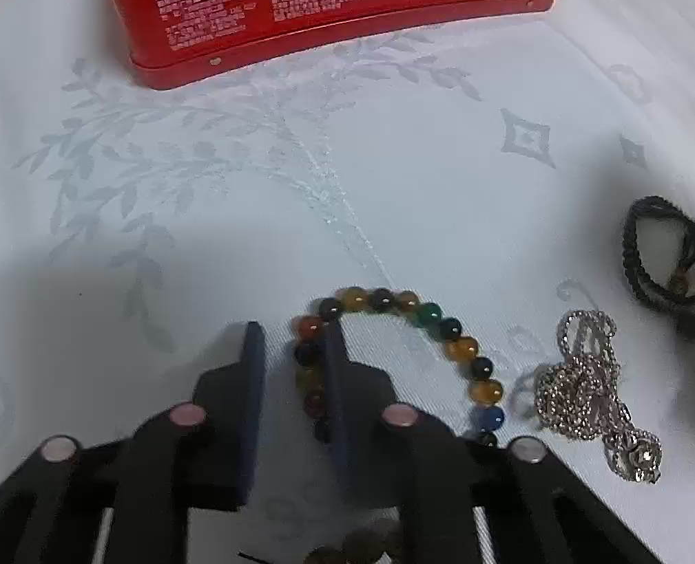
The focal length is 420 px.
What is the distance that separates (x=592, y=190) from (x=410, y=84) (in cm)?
9.1

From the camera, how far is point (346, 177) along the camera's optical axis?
0.482ft

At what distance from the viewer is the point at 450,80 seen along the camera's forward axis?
0.169m

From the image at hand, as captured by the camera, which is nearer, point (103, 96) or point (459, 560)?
point (459, 560)

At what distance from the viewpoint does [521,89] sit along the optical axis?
0.562 ft

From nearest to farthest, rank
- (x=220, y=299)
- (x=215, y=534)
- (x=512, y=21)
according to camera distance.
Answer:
(x=215, y=534) < (x=220, y=299) < (x=512, y=21)

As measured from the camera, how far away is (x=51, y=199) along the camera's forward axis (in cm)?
13.5

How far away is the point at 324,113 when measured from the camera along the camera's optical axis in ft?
0.512

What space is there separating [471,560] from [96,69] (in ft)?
0.743

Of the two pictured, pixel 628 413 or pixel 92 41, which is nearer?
pixel 628 413

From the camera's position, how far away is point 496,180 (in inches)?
5.96

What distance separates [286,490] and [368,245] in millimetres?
81

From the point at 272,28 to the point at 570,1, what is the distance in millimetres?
212

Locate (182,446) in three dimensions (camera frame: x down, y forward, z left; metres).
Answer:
(0.032, 0.071, 0.030)

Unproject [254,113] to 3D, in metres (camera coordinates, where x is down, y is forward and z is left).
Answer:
(-0.066, 0.154, 0.036)

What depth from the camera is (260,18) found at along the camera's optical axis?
0.143m

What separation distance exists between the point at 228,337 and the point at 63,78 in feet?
0.519

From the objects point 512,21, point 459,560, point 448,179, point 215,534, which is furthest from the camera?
point 512,21

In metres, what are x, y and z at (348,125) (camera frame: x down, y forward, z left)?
(-0.060, 0.155, -0.001)

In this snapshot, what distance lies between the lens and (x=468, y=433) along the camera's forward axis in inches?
4.72

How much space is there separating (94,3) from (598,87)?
0.963 feet

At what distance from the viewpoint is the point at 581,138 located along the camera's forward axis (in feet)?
0.539

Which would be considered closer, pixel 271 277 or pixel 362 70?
pixel 271 277
